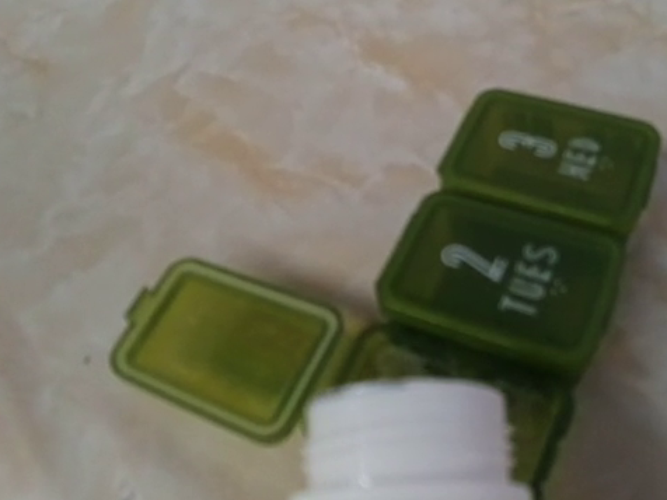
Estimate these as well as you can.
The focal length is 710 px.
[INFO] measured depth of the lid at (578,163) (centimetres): 14
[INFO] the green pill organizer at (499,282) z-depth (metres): 0.12
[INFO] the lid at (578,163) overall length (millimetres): 41
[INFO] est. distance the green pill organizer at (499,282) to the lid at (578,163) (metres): 0.03
